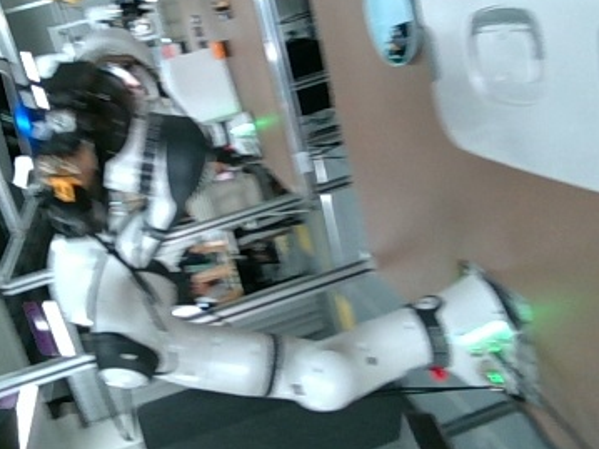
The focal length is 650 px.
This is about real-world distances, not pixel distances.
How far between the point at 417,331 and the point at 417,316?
0.098ft

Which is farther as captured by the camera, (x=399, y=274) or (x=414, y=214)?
(x=399, y=274)

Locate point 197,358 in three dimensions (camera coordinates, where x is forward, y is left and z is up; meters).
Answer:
(0.983, 0.155, -0.202)

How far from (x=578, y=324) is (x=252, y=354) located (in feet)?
1.575

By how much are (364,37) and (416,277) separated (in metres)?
0.561

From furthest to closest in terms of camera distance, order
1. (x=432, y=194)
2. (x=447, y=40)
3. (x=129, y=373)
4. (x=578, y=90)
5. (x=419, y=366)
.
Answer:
(x=432, y=194) → (x=419, y=366) → (x=129, y=373) → (x=447, y=40) → (x=578, y=90)

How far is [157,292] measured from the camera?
0.829m

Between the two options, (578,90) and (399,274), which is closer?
(578,90)

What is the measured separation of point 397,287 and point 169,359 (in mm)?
845

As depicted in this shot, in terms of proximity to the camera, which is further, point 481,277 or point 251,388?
point 481,277

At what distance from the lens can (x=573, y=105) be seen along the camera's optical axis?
56.0 centimetres

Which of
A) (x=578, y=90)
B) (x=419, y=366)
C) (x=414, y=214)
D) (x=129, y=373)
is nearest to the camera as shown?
(x=578, y=90)

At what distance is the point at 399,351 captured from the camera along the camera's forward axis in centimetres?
111.6

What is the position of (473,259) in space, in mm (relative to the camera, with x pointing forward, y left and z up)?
(1204, -315, -63)

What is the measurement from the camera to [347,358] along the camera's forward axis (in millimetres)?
1080

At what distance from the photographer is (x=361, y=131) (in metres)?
1.562

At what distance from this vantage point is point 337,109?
1682mm

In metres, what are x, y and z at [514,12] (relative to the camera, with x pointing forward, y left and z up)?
(0.588, -0.195, 0.193)

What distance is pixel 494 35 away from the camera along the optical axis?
0.634m

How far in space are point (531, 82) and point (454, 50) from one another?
0.449 feet

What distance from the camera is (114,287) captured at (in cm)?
77.9

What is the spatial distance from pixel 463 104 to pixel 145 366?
0.509m

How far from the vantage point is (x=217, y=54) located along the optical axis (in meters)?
3.033
